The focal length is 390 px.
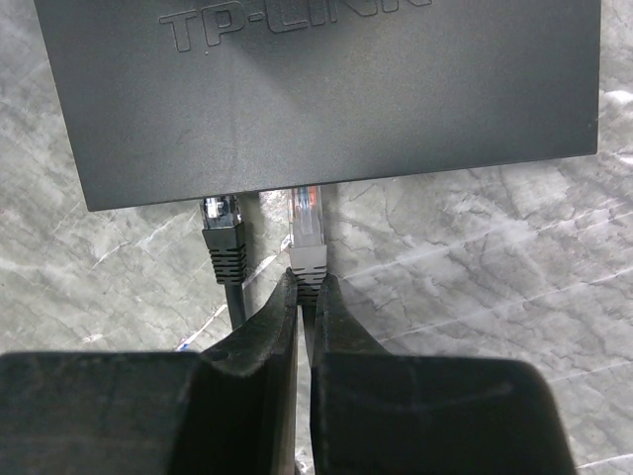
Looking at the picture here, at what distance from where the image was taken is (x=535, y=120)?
4.13 inches

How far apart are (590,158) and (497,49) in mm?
53

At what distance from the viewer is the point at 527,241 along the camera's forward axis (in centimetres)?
13.6

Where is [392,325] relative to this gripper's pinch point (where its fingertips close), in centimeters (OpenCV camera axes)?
(3.2, 1.6, 0.2)

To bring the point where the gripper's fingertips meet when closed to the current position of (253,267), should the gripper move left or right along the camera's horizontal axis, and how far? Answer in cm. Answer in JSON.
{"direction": "left", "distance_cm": 2.3}

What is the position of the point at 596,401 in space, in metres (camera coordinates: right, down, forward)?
(0.103, 0.062, 0.145)

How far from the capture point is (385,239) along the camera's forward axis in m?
0.144

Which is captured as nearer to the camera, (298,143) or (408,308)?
(298,143)

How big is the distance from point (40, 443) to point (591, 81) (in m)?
0.130

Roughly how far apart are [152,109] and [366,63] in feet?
0.216

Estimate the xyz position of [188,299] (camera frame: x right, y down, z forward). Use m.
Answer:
(-0.057, 0.027, 0.164)

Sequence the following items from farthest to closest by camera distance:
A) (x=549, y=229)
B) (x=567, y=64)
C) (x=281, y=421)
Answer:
1. (x=549, y=229)
2. (x=567, y=64)
3. (x=281, y=421)

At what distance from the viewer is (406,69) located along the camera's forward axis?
0.352 ft

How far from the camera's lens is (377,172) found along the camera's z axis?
0.378ft

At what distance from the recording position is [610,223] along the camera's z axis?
0.130 metres

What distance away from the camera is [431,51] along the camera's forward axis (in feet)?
0.345

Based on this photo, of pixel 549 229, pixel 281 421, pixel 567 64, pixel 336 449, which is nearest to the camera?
pixel 336 449

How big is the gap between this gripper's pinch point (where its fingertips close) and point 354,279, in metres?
0.017

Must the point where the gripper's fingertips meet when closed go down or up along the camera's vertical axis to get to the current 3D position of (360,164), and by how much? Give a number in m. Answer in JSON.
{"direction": "up", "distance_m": 0.039}

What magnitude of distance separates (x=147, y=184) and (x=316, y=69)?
65 millimetres

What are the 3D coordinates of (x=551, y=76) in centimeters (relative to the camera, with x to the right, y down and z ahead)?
(6.0, -4.2, 10.2)

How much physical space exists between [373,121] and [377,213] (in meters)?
0.040

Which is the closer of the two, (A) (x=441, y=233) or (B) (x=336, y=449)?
(B) (x=336, y=449)

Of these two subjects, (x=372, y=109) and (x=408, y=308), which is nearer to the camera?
(x=372, y=109)

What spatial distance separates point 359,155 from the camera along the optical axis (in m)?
0.114

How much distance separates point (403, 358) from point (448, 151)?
3.53 inches

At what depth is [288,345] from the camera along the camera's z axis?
0.084m
